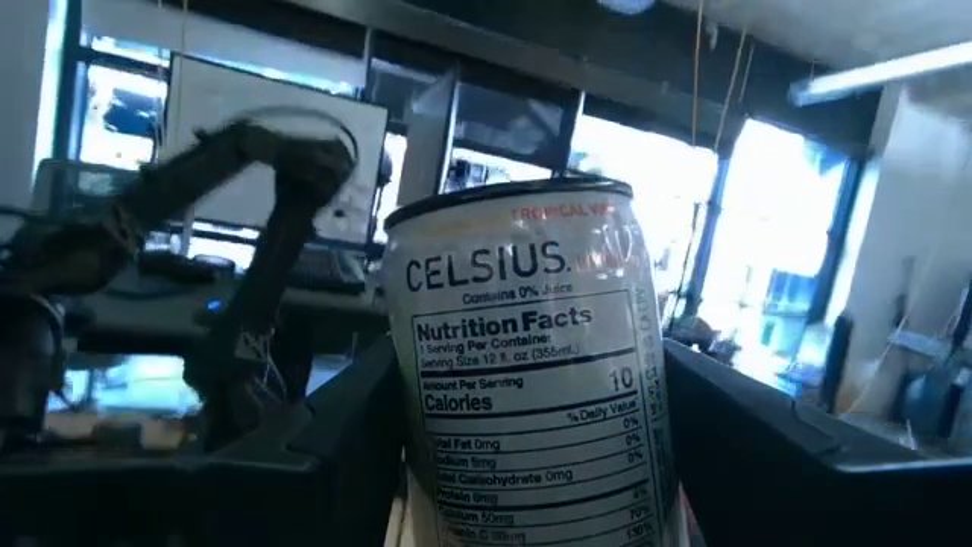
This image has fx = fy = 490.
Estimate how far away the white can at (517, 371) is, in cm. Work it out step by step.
True size ≈ 4.5 cm
Edges: (406, 384), (662, 356)
Size in pixels = sqrt((662 - 406)^2 + (384 - 356)^2) = 258 px
Depth = focal length * true size / size in pixels = 490 * 4.5 / 258 = 8.5 cm
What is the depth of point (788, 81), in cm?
344.1
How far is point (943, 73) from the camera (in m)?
3.202
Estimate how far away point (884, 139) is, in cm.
334.8
